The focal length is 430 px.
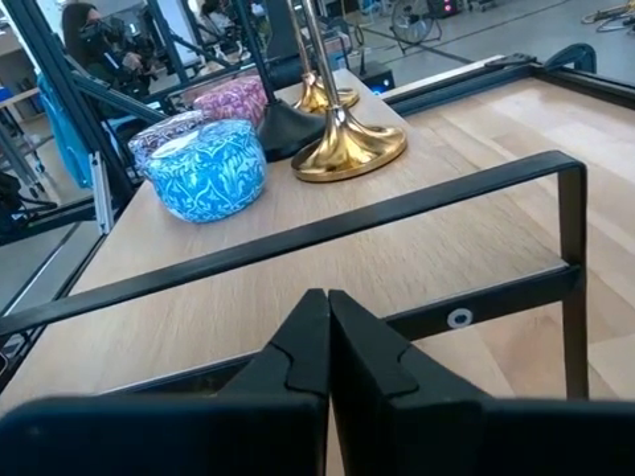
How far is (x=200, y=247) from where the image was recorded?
21.1 centimetres

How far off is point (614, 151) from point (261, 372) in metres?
0.51

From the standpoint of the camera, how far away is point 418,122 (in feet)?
2.24

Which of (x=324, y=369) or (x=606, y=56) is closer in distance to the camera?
(x=324, y=369)

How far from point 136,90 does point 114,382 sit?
7.197ft

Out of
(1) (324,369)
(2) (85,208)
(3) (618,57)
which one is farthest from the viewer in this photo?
(3) (618,57)

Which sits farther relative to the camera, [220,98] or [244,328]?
[220,98]

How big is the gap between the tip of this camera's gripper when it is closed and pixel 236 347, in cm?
4.5

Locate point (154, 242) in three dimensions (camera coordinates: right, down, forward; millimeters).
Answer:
(-91, 3, 233)

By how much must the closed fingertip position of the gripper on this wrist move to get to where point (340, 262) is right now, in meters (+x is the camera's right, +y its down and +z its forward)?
(0.005, -0.009, 0.051)

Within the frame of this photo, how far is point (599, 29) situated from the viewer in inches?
143.16

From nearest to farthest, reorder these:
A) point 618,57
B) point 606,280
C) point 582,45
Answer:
point 606,280 < point 582,45 < point 618,57

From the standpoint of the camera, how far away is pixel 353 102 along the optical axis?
344 mm

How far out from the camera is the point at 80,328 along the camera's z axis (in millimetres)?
173

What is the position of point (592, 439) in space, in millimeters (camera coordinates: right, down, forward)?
(23, 17, 37)

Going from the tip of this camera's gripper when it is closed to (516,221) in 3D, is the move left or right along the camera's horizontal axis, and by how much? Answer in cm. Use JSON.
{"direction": "right", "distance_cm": 6.4}

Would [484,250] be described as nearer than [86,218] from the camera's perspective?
Yes

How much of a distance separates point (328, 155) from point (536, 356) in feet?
0.59

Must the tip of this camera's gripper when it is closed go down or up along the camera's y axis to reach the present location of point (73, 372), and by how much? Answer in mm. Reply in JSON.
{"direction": "down", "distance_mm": 31}

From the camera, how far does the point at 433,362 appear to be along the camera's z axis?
0.07 metres

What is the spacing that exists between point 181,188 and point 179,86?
201.4 centimetres

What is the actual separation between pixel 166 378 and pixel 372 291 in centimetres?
7.2

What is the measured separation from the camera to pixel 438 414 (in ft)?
0.15

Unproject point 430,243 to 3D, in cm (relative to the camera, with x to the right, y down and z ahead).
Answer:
(3.9, 0.2, 15.4)

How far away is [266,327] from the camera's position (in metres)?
0.14

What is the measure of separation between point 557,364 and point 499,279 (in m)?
0.18

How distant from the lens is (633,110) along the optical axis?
511 millimetres
